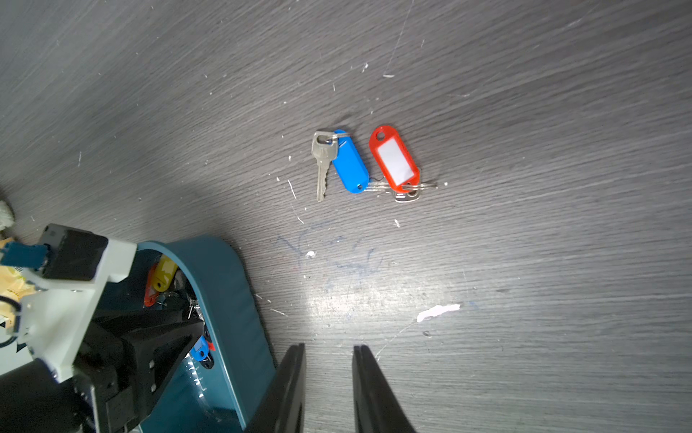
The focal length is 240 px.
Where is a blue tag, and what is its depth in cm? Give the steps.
Pixel: (346, 161)
Edges: (337, 172), (361, 159)
Size in pixels = √((361 - 337)² + (172 - 159)²) = 27 px
Actual size ≈ 2.1 cm
Distance from the camera = focal length × actual size / size in pixels = 240 × 2.1 / 27 = 18.7 cm
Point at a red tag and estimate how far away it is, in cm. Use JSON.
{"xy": [393, 159], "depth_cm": 17.5}
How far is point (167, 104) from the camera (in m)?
0.253
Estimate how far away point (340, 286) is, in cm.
21.9
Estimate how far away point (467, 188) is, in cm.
16.6
